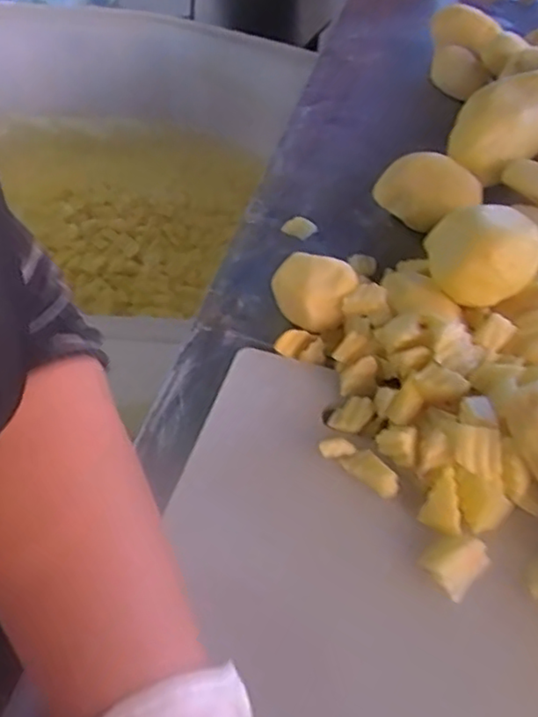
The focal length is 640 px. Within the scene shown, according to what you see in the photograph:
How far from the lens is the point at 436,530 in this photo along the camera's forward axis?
0.36 meters

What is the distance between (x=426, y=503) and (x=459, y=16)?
59.3 cm

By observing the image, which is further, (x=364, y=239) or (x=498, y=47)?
(x=498, y=47)

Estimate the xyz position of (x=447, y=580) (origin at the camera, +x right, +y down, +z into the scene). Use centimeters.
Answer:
(9.3, 11.5, 34.4)

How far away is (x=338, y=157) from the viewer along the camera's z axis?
0.59 metres

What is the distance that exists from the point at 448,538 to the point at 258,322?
202 millimetres

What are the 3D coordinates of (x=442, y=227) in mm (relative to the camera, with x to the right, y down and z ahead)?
(130, -98, 467)

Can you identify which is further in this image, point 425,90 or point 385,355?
point 425,90

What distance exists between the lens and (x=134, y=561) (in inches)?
9.58

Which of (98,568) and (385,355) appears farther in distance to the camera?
(385,355)

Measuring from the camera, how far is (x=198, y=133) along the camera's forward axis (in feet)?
3.90

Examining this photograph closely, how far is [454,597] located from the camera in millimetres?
342

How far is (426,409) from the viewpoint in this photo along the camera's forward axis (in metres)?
0.39

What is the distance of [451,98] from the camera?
2.183 ft

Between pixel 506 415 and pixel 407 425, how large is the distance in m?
0.06

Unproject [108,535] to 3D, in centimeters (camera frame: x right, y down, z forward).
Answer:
(-5.8, 6.4, 24.2)

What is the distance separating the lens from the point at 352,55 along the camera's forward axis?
72.0 cm

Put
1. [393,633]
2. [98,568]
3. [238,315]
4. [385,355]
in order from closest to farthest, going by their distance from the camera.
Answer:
[98,568] < [393,633] < [385,355] < [238,315]

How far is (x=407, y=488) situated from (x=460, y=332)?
0.337 feet

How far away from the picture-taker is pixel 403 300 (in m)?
0.43

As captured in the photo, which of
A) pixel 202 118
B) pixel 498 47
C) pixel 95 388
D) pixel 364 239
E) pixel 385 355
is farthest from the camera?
pixel 202 118

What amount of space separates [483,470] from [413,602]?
0.08 meters

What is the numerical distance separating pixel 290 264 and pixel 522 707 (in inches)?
11.37
